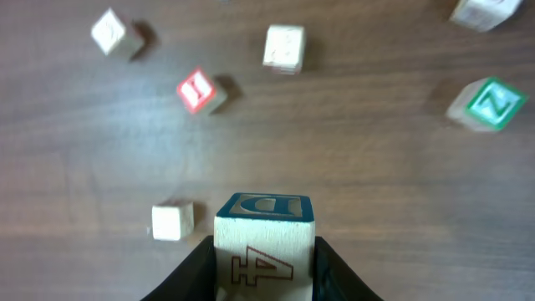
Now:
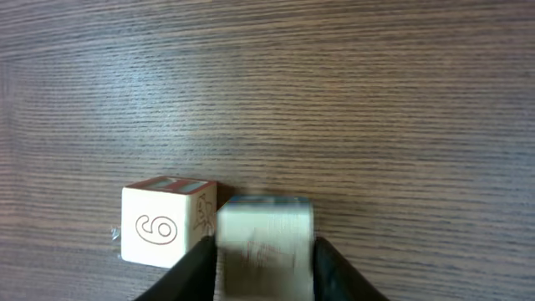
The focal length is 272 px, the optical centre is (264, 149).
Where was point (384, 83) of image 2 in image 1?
[260, 154]
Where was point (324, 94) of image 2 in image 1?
[236, 160]
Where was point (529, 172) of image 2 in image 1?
[320, 189]
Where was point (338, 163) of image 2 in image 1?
[245, 190]
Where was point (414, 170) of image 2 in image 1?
[276, 191]
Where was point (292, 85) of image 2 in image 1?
[222, 157]
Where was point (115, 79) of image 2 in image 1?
[144, 156]
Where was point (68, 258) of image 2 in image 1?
[126, 244]
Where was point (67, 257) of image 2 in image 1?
[126, 243]
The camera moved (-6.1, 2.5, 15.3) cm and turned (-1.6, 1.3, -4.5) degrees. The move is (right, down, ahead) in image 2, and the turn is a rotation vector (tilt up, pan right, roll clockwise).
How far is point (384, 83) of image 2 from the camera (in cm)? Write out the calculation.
In image 1: (260, 154)
Lens distortion: small
With the camera's turn undone = (260, 154) rotated by (1.6, -1.3, 4.5) degrees = (254, 146)
Disparity in x = 254 − 384 = -130 px
Pixels from centre = 254 − 264 = -10 px
Depth = (focal length × move right − pixels from centre × move ahead) ÷ disparity = (272 × (-6.1) − (-10) × 15.3) ÷ (-130) = (-1659.2 − (-153)) ÷ (-130) = -1506.2 ÷ (-130) = 11.6 cm
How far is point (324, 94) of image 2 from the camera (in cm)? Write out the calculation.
In image 1: (236, 160)
Lens distortion: small
With the camera's turn undone = (236, 160) rotated by (1.6, -1.3, 4.5) degrees = (229, 150)
Disparity in x = 229 − 324 = -95 px
Pixels from centre = 229 − 264 = -35 px
Depth = (focal length × move right − pixels from centre × move ahead) ÷ disparity = (272 × (-6.1) − (-35) × 15.3) ÷ (-95) = (-1659.2 − (-535.5)) ÷ (-95) = -1123.7 ÷ (-95) = 11.8 cm
